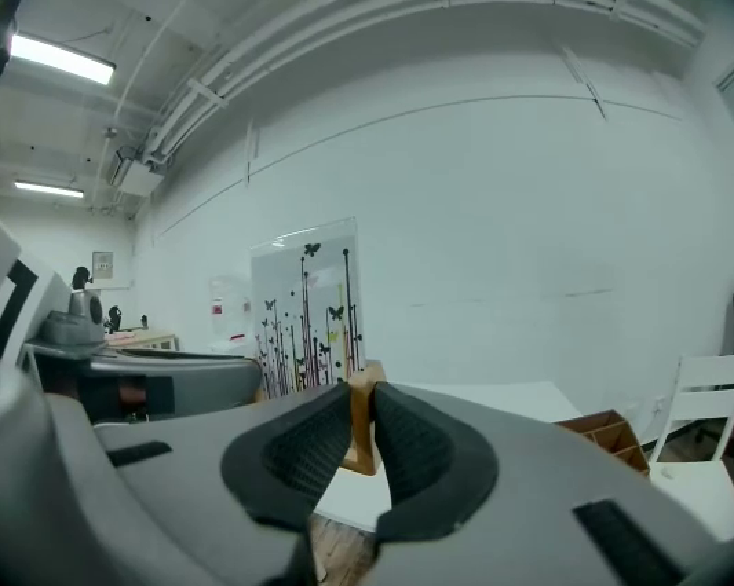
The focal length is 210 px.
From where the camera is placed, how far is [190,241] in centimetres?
176.4

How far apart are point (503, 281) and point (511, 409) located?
0.532 meters

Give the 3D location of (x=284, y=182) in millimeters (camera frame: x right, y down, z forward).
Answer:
(-564, -751, 1245)

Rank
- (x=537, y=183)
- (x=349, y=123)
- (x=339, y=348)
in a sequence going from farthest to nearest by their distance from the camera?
1. (x=349, y=123)
2. (x=537, y=183)
3. (x=339, y=348)

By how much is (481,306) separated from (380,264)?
0.516m

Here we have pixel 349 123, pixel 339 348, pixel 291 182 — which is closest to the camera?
pixel 339 348

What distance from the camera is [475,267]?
2.867ft

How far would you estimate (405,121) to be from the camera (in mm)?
930

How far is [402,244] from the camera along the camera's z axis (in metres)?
0.989

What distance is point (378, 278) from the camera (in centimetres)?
104.4

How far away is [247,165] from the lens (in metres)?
1.376

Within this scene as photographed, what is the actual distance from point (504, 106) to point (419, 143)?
0.527 meters

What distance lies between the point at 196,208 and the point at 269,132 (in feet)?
3.869

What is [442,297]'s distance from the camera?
3.072 ft

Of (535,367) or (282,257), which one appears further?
(535,367)

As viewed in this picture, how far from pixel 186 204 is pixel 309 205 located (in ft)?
6.300

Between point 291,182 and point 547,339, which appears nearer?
point 547,339

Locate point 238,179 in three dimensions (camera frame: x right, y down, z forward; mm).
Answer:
(-1078, -943, 1431)

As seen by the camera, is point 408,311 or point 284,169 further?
point 284,169

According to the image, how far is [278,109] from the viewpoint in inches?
50.09

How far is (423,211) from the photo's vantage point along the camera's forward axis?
94.2 cm

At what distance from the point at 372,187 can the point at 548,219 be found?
880mm

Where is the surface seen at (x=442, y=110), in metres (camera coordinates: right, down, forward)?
(0.415, -0.977, 0.852)
